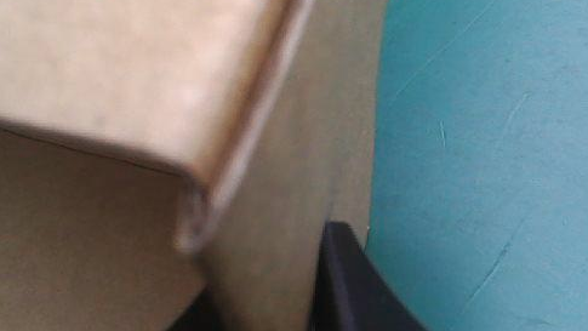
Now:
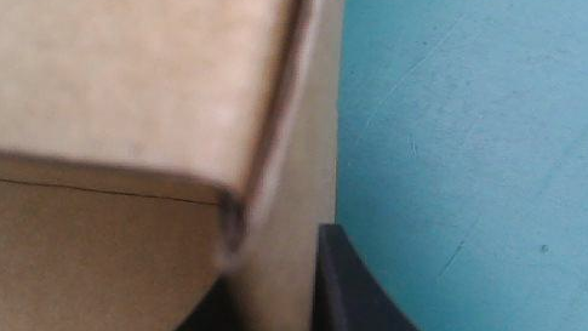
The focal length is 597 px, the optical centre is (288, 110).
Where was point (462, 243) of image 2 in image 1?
[508, 245]
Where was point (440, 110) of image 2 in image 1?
[474, 92]
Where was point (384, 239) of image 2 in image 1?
[407, 242]
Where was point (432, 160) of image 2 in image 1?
[465, 148]
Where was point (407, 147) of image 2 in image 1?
[435, 134]
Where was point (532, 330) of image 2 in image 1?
out of view
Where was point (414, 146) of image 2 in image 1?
[443, 132]
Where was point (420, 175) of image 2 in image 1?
[451, 165]
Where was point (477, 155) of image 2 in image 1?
[522, 140]
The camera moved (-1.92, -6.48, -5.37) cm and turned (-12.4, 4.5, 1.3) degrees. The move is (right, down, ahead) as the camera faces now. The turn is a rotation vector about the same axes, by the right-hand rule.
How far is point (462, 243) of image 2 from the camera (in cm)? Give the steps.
In image 1: (508, 245)
Lens distortion: small
Without the rotation = (508, 245) rotated by (12.4, -4.5, -1.3) degrees = (453, 108)
Parallax in y = 108 - 243 = -135 px
Pixels from centre = 108 - 110 = -2 px
Depth = (focal length * move down - pixels from centre * move ahead) / parallax = (597 * (-6.48) - (-2) * (-5.37)) / (-135) = (-3868.56 - 10.74) / (-135) = -3879.3 / (-135) = 28.7 cm
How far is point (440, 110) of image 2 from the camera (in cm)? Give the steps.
In image 1: (474, 92)
Lens distortion: small
Without the rotation = (474, 92) rotated by (12.4, -4.5, -1.3) degrees = (426, -42)
Parallax in y = -42 - 110 = -152 px
Pixels from centre = -42 - 110 = -152 px
Depth = (focal length * move down - pixels from centre * move ahead) / parallax = (597 * (-6.48) - (-152) * (-5.37)) / (-152) = (-3868.56 - 816.24) / (-152) = -4684.8 / (-152) = 30.8 cm
